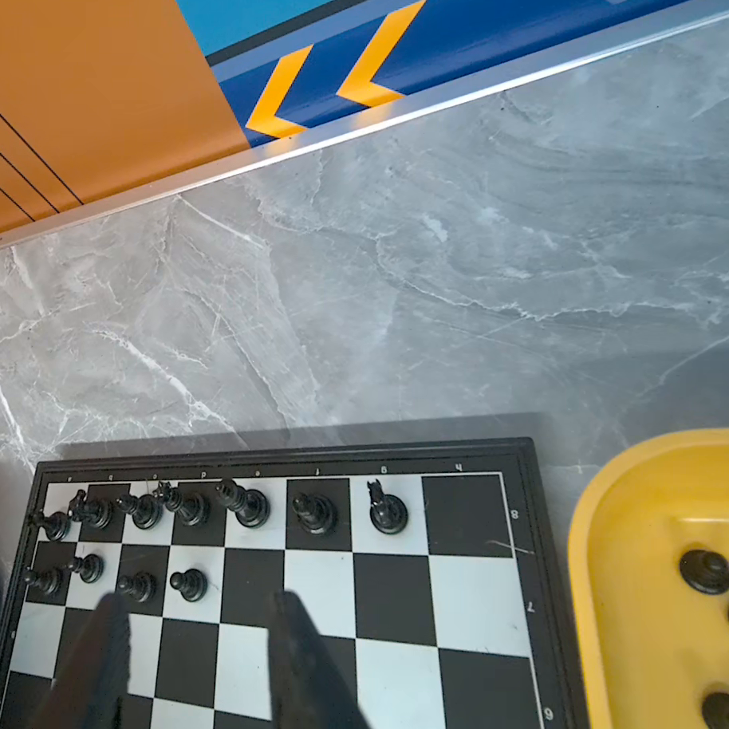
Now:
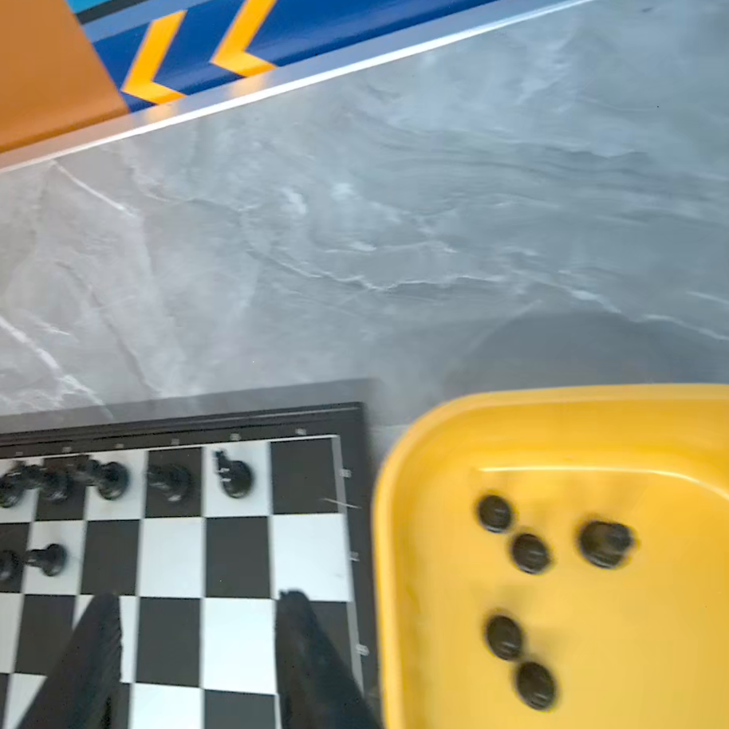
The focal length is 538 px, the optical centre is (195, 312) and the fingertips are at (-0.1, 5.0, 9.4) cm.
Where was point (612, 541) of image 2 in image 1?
out of view
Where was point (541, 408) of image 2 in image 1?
out of view
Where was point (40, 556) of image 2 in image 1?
[181, 580]
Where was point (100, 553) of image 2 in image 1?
[240, 582]
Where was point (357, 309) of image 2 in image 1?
[514, 338]
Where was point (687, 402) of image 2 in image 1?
out of view
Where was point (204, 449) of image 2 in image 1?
[351, 480]
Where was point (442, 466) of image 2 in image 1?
[635, 514]
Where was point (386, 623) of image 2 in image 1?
[594, 693]
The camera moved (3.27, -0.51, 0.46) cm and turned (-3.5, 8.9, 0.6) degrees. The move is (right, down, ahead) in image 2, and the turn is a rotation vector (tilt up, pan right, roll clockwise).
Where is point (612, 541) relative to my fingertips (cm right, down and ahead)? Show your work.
Match in image 1: out of view, so can't triangulate
Depth by eye ≈ 21.8 cm
Right of the camera ≈ 17.0 cm
Down from the camera ≈ 8.7 cm
From the fingertips = (right, down, depth) - fingertips = (17.0, 8.7, 21.8) - (-0.1, 5.0, 9.4) = (17.1, 3.7, 12.4) cm
If I closed now, would that point be between the fingertips? no
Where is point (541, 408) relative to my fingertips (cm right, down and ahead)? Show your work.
Match in image 1: out of view, so can't triangulate
Depth by eye ≈ 21.0 cm
Right of the camera ≈ 13.6 cm
Down from the camera ≈ 3.6 cm
From the fingertips = (right, down, depth) - fingertips = (13.6, 3.6, 21.0) - (-0.1, 5.0, 9.4) = (13.7, -1.4, 11.6) cm
If I closed now, would that point be between the fingertips? no
